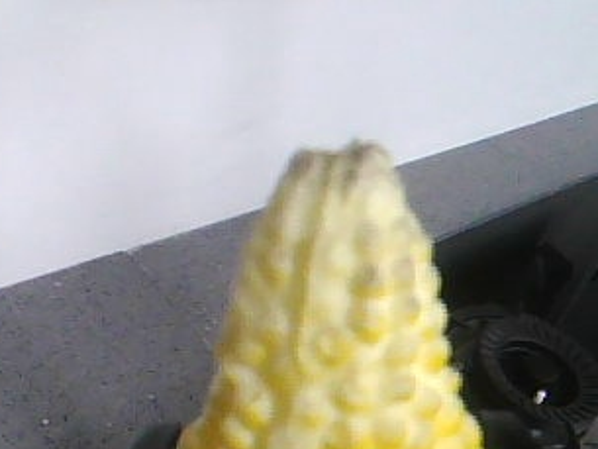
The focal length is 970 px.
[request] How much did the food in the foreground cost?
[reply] Can't tell from the photo.
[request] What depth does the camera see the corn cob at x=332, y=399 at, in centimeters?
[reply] Somewhere near 9.8 centimeters.
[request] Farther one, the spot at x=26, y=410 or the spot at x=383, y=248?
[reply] The spot at x=26, y=410 is the farther one.
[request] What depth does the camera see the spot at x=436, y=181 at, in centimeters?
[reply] I'd say 93.4 centimeters.
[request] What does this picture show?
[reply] A yellow corn cob is seen close up in front of a speckled grey counter, with a white wall behind and a dark area with a round black part on the right.
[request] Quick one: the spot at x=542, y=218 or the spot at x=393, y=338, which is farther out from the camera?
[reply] The spot at x=542, y=218 sits farther back.
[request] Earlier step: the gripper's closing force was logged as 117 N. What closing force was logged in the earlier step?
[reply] The logged closing force was 117 N.
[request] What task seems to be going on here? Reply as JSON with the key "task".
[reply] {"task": "holding or moving a corn cob near a counter"}
